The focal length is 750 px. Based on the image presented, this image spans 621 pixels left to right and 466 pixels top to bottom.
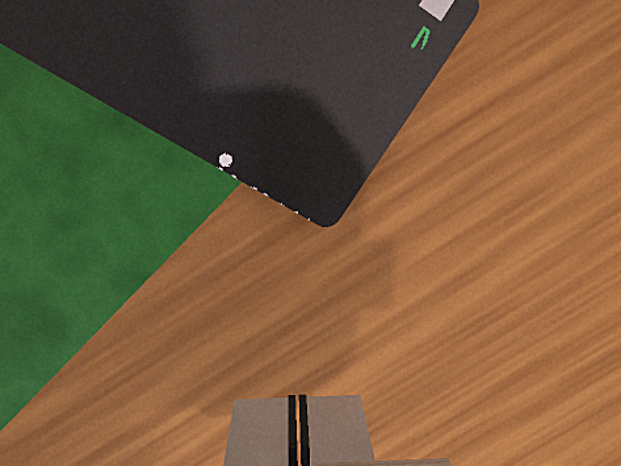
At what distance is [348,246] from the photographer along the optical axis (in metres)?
0.158

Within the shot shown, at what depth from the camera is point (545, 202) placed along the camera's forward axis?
0.161 metres

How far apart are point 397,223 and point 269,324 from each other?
35mm

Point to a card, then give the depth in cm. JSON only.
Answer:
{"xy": [246, 75], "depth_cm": 14.1}

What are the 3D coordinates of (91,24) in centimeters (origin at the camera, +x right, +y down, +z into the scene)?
(-3.9, -3.7, 13.4)

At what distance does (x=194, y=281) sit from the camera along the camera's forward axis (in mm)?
156

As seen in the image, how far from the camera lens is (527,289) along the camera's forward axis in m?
0.168

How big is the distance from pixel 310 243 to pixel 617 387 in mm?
85

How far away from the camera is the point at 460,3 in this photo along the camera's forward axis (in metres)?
0.142

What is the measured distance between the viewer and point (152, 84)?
0.458ft

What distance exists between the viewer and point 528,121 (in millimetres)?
154

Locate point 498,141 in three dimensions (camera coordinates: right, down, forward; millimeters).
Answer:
(39, -19, 154)

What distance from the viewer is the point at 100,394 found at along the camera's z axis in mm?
162

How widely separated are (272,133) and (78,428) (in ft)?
0.255

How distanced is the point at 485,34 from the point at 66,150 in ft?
0.274

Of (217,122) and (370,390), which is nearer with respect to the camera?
(217,122)
